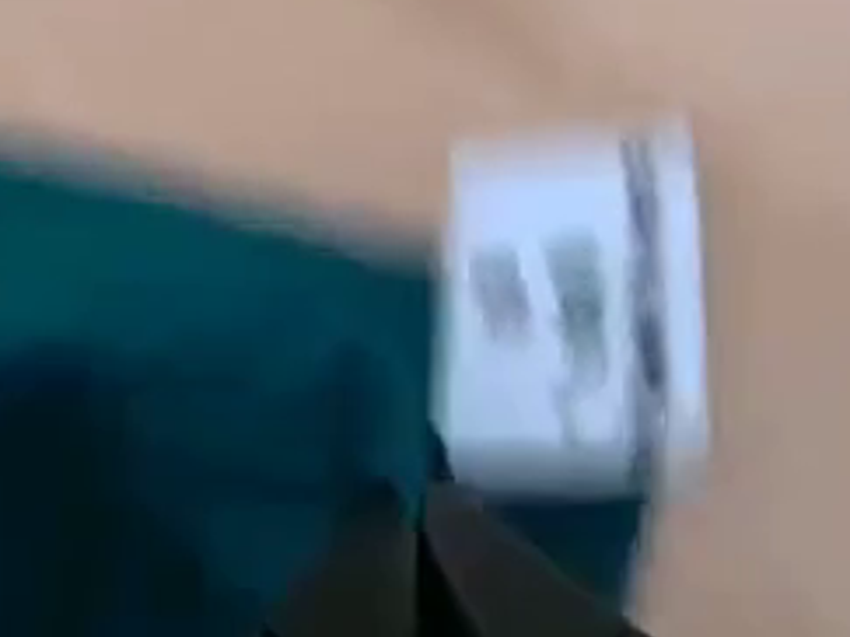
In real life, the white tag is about 5.5 cm long.
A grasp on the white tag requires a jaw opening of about 3.7 cm.
